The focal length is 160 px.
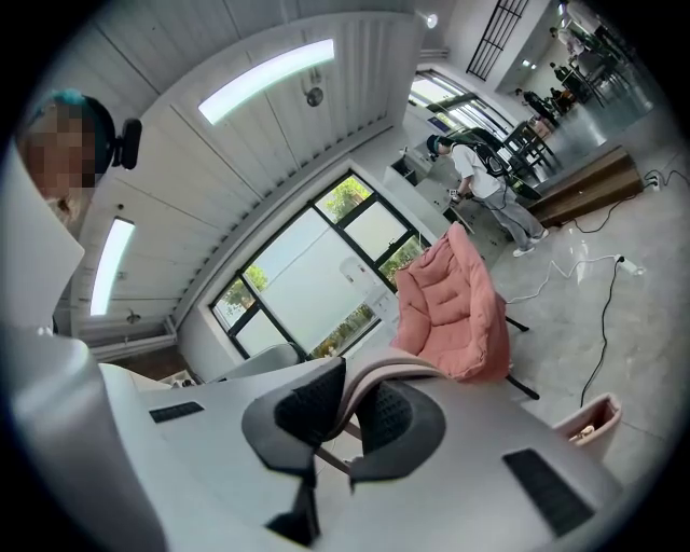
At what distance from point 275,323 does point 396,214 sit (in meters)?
2.73

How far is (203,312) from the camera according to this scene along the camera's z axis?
93.00 inches

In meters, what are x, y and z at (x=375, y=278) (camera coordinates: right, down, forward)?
(0.423, -0.017, 2.533)

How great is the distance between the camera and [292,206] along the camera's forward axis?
245.6cm

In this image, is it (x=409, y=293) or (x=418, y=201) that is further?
(x=418, y=201)

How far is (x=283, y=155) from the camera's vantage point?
186.3 centimetres

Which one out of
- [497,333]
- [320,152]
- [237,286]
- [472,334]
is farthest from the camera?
[237,286]

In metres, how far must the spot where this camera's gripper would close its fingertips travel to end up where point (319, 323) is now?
2.60

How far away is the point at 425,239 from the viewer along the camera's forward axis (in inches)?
100.57

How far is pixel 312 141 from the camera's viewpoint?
197.5 cm

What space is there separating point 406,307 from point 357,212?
2012 mm

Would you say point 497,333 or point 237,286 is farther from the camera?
point 237,286

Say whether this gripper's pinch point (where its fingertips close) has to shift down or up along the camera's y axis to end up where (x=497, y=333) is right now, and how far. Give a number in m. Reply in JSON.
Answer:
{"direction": "down", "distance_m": 0.163}

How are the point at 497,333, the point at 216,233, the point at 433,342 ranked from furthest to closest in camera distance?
the point at 216,233, the point at 433,342, the point at 497,333

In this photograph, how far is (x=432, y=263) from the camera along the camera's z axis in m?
1.07

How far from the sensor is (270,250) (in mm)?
2664

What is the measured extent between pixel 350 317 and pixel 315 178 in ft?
7.67

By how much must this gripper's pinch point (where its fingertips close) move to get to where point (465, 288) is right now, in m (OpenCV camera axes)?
(0.723, -0.001, 0.777)

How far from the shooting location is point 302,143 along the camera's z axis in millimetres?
1900

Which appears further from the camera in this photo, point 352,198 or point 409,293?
point 352,198

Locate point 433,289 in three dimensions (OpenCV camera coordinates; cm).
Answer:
(61.5, 7.0, 110.4)

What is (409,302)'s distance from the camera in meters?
1.17

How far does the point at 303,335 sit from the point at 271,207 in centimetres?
211.1

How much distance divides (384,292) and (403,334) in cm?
94.6

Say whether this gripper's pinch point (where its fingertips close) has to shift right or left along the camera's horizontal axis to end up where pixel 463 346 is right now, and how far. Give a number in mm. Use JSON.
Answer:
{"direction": "right", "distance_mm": 635}

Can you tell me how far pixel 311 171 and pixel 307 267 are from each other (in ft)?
5.09

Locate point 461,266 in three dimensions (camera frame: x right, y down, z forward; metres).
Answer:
(0.688, -0.079, 0.880)
